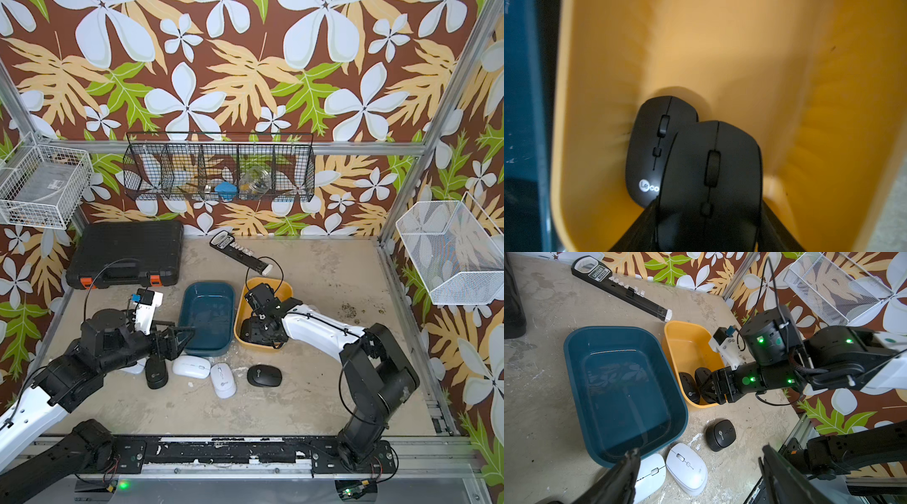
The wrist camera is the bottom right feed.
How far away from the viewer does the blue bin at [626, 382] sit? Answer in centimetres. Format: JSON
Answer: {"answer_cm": 31.2}
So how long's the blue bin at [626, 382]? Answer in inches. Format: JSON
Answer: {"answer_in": 9.7}
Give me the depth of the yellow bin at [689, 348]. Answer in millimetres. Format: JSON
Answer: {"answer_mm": 466}
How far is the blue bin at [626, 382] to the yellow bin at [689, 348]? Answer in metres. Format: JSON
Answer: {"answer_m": 0.221}
